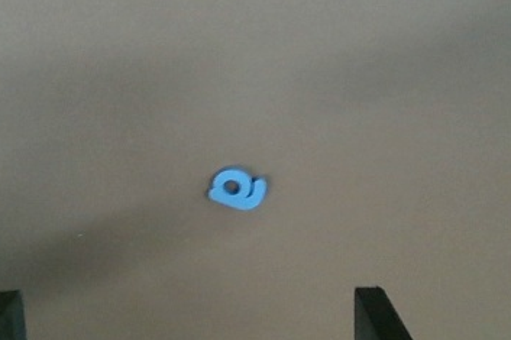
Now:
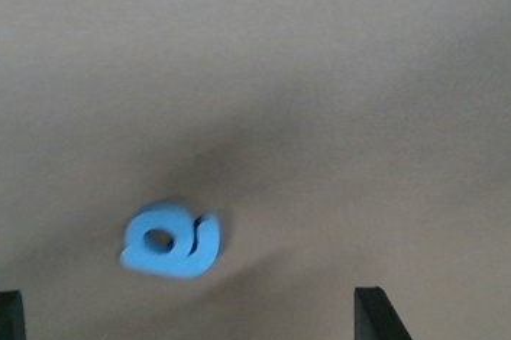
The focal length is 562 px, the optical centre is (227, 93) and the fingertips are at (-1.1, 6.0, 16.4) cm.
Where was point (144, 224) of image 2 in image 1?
[224, 177]
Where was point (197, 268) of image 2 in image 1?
[251, 205]
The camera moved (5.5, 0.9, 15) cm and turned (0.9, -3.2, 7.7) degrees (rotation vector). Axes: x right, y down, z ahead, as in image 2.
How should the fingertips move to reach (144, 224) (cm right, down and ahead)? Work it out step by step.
In image 1: (224, 177)
Lens distortion: small
With the camera's turn undone = (224, 177) rotated by (-0.9, 3.2, -7.7) degrees = (267, 184)
Shift in x = 267 - 144 = 123 px
Pixels from centre = 267 - 227 = 40 px
Depth = (focal length · move right - pixels from centre · move ahead) / shift = (562 · 5.5 - 40 · 15) / 123 = (3091 - 600) / 123 = 2491 / 123 = 20.3 cm
Right of the camera = (x - centre x) · depth / focal length = (144 - 227) · 20.3 / 562 = -3.0 cm
Down from the camera = (y - centre y) · depth / focal length = (224 - 93) · 20.3 / 562 = 4.7 cm
From the fingertips = (right, down, depth) - fingertips = (-3.0, 4.7, 20.3) - (-1.1, 6.0, 16.4) = (-1.9, -1.3, 3.9) cm
Between the fingers? no
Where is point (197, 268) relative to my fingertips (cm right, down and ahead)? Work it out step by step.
In image 1: (251, 205)
Lens distortion: small
With the camera's turn undone = (251, 205) rotated by (-0.9, 3.2, -7.7) degrees = (298, 208)
Shift in x = 298 - 197 = 101 px
Pixels from centre = 298 - 227 = 71 px
Depth = (focal length · move right - pixels from centre · move ahead) / shift = (562 · 5.5 - 71 · 15) / 101 = (3091 - 1065) / 101 = 2026 / 101 = 20.1 cm
Right of the camera = (x - centre x) · depth / focal length = (197 - 227) · 20.1 / 562 = -1.1 cm
Down from the camera = (y - centre y) · depth / focal length = (268 - 93) · 20.1 / 562 = 6.3 cm
From the fingertips = (right, down, depth) - fingertips = (-1.1, 6.3, 20.1) - (-1.1, 6.0, 16.4) = (0.0, 0.3, 3.7) cm
Between the fingers? no
